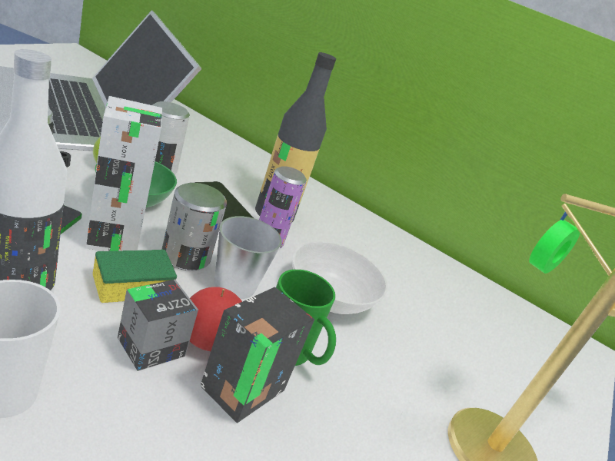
[request] Need the closer of the bowl at (344,275) and point (366,167) to the camera.
[reply] The bowl at (344,275)
[request] The bottle at (30,178): more than 100cm from the lens or not? True or false?
[reply] False
[request] Estimate how far from the lens point (397,437) is.
[reply] 65.4cm
[request] What distance separates the sponge at (129,271) from the camera?
[reply] 69.4cm
[request] How far is point (51,256) from me, looking through this camera?
[reply] 59.2cm
[request] Distance of point (367,283) from the lens?
[reply] 87.0cm
